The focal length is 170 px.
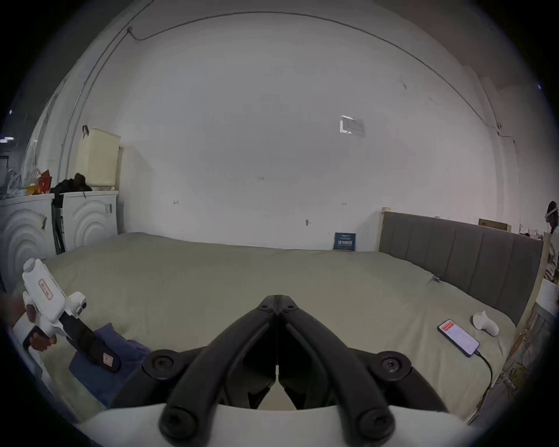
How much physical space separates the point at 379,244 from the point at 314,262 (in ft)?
2.019

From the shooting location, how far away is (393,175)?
3.718ft

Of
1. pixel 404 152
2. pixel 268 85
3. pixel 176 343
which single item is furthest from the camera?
pixel 404 152

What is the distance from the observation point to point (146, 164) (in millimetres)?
1016

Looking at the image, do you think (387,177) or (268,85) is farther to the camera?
(387,177)

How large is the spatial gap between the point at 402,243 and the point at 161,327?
3.900 ft

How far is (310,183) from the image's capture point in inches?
43.80

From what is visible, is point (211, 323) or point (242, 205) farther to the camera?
point (242, 205)

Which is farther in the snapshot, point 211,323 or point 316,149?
point 316,149

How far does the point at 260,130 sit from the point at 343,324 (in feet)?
3.901

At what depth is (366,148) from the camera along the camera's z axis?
109.8 cm

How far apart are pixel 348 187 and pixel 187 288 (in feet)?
3.782

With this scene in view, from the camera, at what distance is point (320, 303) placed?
466mm

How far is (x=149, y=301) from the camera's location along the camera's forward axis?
1.144 feet

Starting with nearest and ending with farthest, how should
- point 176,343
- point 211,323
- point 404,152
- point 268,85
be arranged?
point 176,343 < point 211,323 < point 268,85 < point 404,152

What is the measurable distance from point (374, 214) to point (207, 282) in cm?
122.0

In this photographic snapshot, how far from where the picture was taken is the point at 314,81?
99.4cm

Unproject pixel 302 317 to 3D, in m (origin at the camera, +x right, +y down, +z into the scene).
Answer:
(0.012, 0.050, 0.078)

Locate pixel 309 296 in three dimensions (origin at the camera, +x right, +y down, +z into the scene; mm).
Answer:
(101, 241, 512)

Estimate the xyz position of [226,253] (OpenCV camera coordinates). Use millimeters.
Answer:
(-295, 164, 891)

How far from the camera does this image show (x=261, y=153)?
3.503ft

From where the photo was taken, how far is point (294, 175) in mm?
1099

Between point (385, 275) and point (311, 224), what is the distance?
616 millimetres
